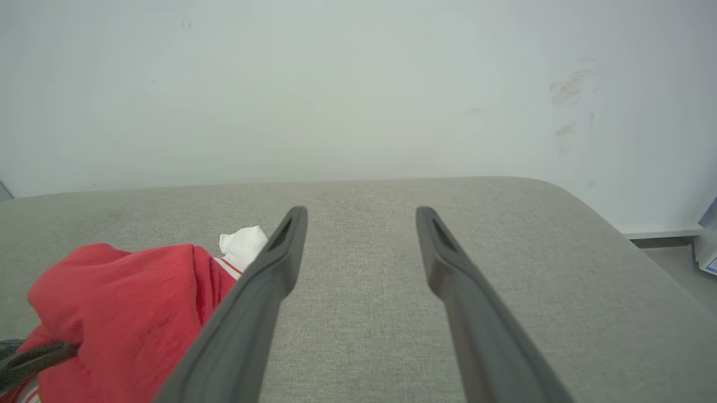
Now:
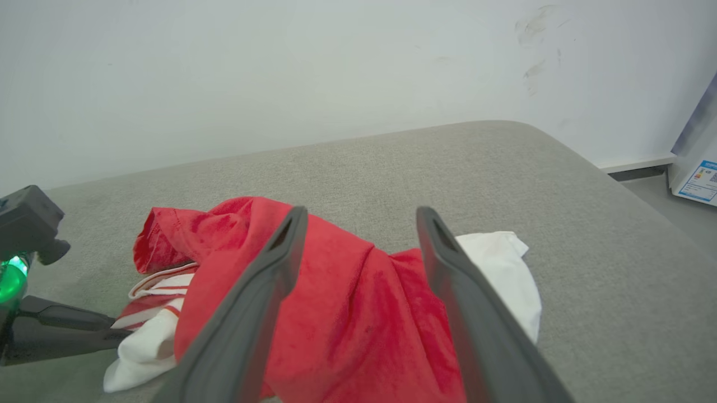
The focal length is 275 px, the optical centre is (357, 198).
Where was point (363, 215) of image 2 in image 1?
[390, 272]
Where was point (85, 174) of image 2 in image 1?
[108, 180]
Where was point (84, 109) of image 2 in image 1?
[119, 119]
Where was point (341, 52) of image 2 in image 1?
[376, 95]
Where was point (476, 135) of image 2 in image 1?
[507, 193]
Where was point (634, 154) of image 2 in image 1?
[660, 222]
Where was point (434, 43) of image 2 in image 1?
[469, 95]
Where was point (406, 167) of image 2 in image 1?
hidden
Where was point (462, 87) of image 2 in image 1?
[491, 139]
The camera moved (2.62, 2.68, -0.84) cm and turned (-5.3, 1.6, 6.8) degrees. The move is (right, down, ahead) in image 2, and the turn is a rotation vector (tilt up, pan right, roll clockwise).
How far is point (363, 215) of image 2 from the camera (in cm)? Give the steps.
In image 1: (390, 272)
Lens distortion: small
Corrected for the turn = (390, 272) rotated by (5.3, -1.6, -6.8) degrees = (389, 241)
Shift in x = 389 - 363 = 26 px
Pixels from centre = 389 - 357 = 32 px
Depth = (focal length * move right - pixels from centre * move ahead) / shift = (275 * 2.62 - 32 * (-0.84)) / 26 = (720.5 - (-26.88)) / 26 = 747.38 / 26 = 28.7 cm
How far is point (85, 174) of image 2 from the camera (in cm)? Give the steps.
In image 1: (108, 180)
Lens distortion: too large to triangulate
Estimated depth ≈ 64.3 cm
